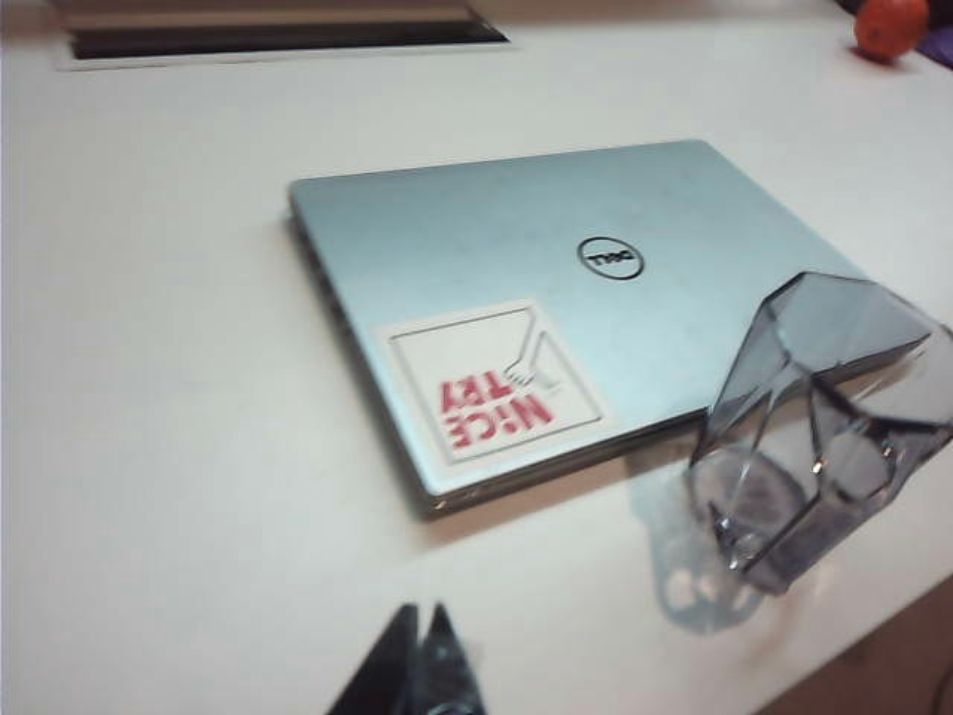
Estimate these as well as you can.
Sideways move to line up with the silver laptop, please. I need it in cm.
right: 3.6
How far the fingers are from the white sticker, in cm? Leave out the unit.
22.3
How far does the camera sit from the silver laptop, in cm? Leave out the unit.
35.4
